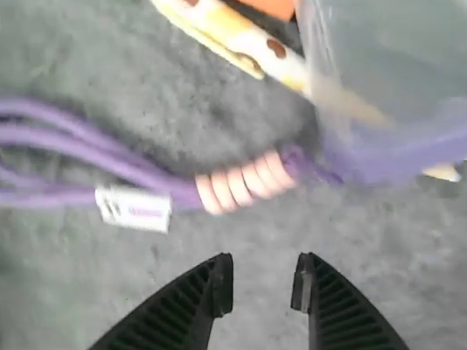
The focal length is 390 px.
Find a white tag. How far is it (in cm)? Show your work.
Position in the image: (132, 209)
Edge pixels: (95, 201), (170, 215)
Apparent size = sqrt((170 - 95)**2 + (215 - 201)**2) = 76 px
Actual size ~ 3.2 cm
Depth = focal length * actual size / apparent size = 390 * 3.2 / 76 = 16.4 cm
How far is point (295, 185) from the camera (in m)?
0.169
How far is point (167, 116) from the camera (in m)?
0.155
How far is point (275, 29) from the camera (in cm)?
13.9
